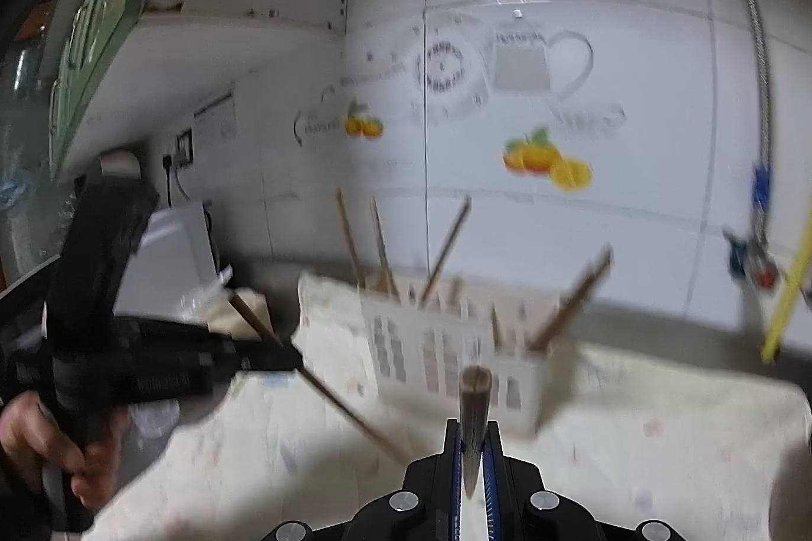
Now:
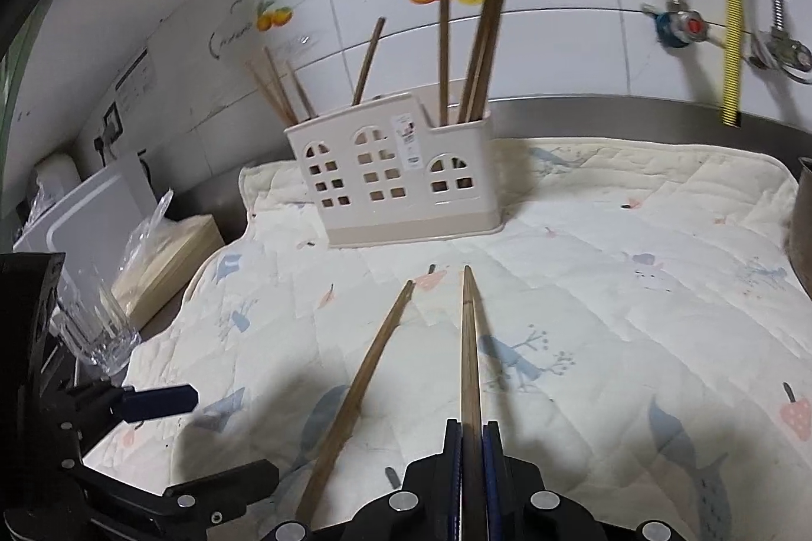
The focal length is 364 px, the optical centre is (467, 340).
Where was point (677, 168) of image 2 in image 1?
[705, 395]
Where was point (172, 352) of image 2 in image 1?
[216, 455]
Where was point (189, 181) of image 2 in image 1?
[248, 247]
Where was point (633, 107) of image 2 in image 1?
[683, 334]
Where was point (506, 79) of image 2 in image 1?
[575, 277]
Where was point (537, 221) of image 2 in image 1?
[567, 436]
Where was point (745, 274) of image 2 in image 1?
[724, 524]
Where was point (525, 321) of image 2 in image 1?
out of view
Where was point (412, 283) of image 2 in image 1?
hidden
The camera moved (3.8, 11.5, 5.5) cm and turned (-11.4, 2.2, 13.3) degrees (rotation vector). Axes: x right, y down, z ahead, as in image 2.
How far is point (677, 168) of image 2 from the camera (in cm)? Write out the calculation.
Same point in image 1: (705, 395)
Lens distortion: too large to triangulate
Estimated depth ≈ 31.3 cm
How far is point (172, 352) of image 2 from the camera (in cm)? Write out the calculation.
Same point in image 1: (216, 455)
Lens distortion: too large to triangulate
Estimated depth ≈ 28.1 cm
